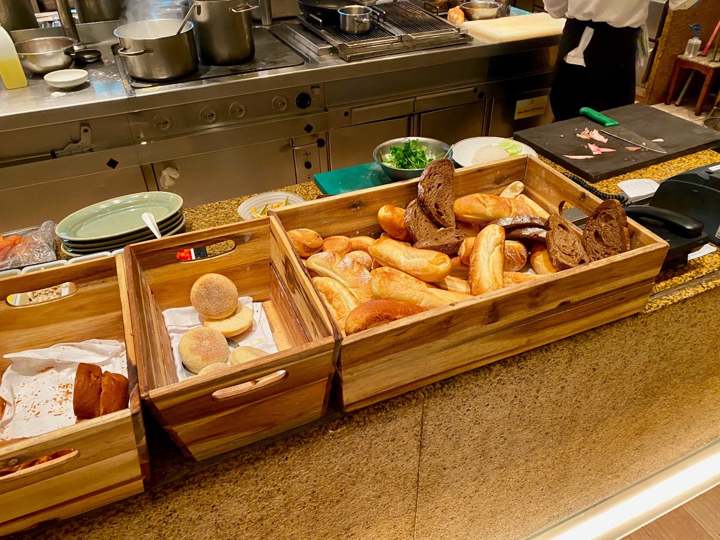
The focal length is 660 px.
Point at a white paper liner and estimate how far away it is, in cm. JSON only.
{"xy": [196, 319], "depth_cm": 123.6}
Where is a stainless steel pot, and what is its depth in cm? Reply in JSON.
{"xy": [158, 49], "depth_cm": 234.5}
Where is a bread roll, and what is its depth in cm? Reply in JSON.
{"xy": [412, 293], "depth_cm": 114.6}
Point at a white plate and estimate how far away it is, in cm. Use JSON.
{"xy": [474, 144], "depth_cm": 178.3}
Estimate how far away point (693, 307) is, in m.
1.35
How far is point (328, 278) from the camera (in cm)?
122.2
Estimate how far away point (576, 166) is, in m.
1.72
